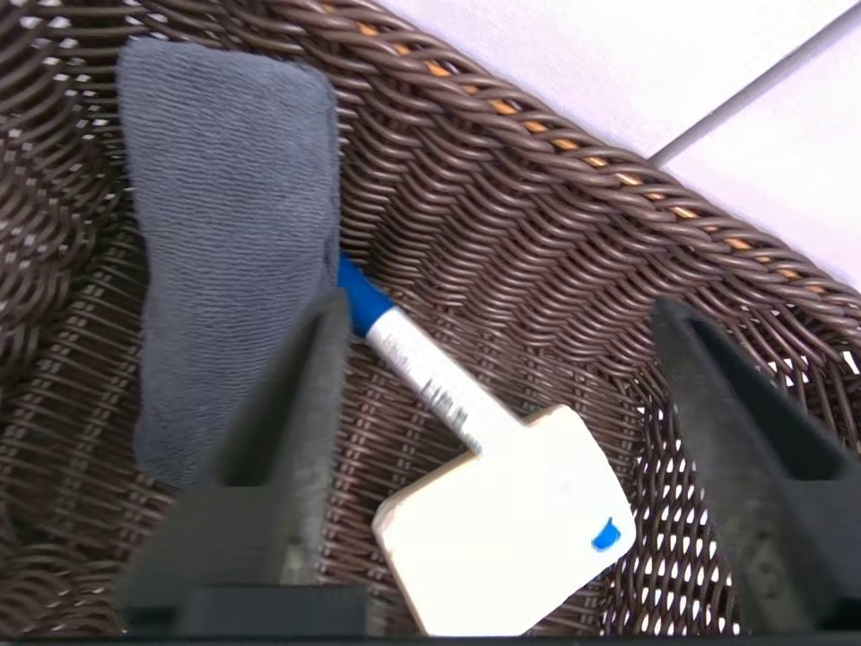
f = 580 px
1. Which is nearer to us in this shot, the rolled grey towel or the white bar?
the rolled grey towel
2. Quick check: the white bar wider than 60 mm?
yes
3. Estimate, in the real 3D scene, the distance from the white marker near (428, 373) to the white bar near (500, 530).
approximately 62 mm
